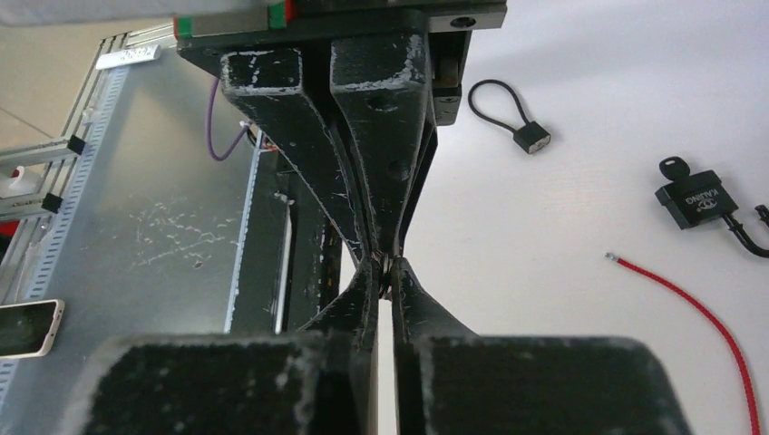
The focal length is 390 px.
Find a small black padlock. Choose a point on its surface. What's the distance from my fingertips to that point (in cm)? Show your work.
Where the fingertips would meet: pixel (385, 265), depth ≈ 14.9 cm
Small black padlock: pixel (695, 198), depth ≈ 39.6 cm
Forward = object depth − fingertip depth = 39.6 − 14.9 = 24.7 cm
Right of the fingertips ≈ 31.7 cm
Down from the fingertips ≈ -3.7 cm
Total distance = √(forward² + right² + down²) = √(24.7² + 31.7² + (-3.7)²) = 40.4 cm
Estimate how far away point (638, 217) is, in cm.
42.7
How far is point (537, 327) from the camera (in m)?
0.408
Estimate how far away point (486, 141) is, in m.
0.516
